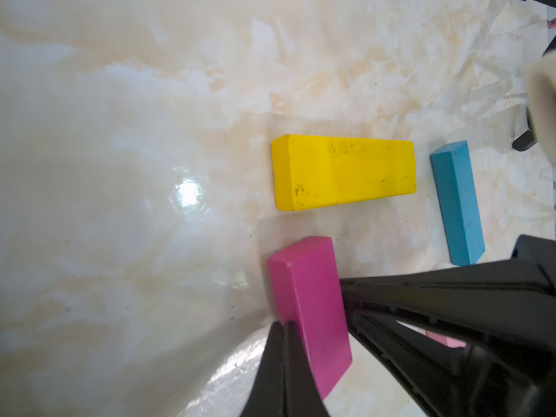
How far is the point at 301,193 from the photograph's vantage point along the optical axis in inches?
3.76

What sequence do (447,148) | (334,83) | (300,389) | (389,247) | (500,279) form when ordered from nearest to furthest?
(300,389) < (500,279) < (334,83) < (389,247) < (447,148)

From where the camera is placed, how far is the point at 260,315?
0.104m

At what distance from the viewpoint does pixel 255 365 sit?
10.3 cm

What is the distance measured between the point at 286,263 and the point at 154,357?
0.180ft

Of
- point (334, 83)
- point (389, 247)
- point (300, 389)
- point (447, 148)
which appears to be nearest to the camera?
point (300, 389)

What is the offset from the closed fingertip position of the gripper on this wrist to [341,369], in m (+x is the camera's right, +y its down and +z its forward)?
(0.024, 0.016, 0.004)

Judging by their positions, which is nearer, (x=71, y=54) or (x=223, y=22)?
(x=71, y=54)

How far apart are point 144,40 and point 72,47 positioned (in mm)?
20

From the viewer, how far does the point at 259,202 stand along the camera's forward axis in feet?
0.337

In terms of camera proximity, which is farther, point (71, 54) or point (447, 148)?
point (447, 148)

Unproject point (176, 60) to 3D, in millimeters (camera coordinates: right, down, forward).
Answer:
(-37, -50, 85)

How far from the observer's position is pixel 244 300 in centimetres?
10.0

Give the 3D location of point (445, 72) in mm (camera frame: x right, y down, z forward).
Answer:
(136, -103, 183)

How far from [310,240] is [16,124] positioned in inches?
4.05

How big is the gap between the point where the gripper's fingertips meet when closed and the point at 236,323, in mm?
21

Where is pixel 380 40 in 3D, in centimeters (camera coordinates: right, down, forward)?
(6.5, -9.8, 14.2)

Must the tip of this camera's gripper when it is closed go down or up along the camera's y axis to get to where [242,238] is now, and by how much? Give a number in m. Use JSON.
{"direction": "up", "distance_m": 0.037}

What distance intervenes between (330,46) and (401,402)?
21.3 cm

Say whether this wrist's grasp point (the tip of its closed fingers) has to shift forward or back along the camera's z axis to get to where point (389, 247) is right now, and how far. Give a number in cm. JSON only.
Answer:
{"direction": "forward", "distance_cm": 5.2}

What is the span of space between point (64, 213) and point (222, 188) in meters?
0.048

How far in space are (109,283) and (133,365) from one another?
0.027 m

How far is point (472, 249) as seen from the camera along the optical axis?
0.178m

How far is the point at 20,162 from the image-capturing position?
66 millimetres

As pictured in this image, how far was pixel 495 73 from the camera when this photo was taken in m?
0.236

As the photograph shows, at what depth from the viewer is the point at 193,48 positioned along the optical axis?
8.8 cm

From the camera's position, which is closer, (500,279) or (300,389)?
(300,389)
